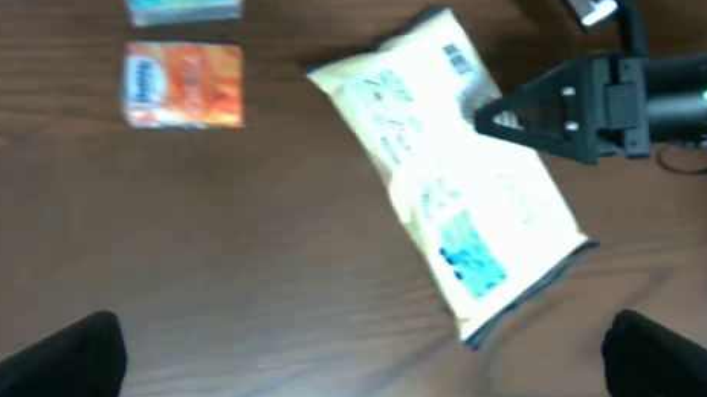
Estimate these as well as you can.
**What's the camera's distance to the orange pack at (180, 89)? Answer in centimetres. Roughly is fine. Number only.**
32

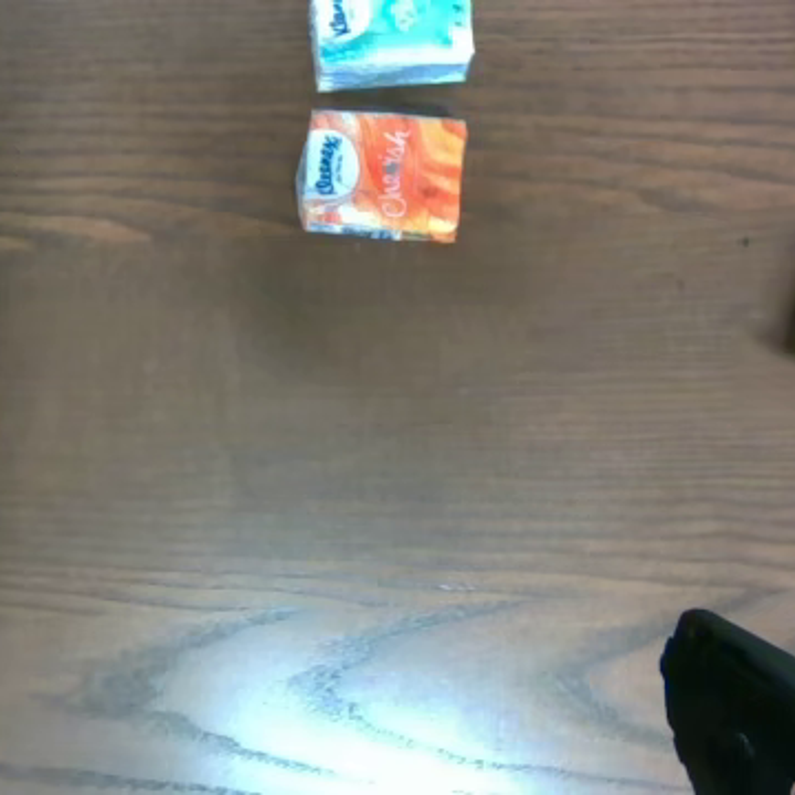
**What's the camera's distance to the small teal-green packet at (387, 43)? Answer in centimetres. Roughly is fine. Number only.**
33

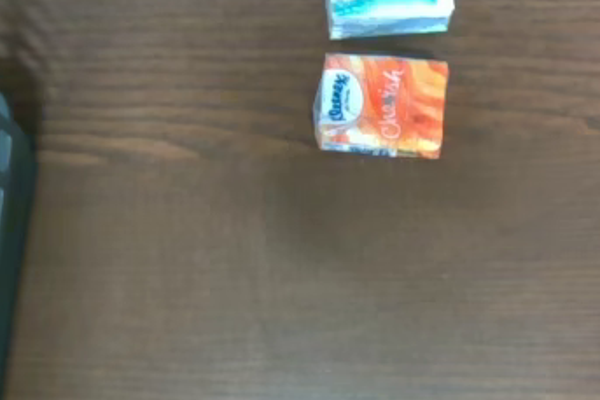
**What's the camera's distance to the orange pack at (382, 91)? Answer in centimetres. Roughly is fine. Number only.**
33

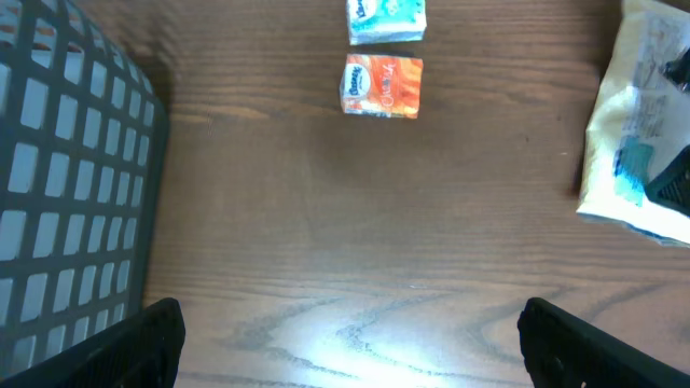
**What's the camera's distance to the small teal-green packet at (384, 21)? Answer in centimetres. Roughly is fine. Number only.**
33

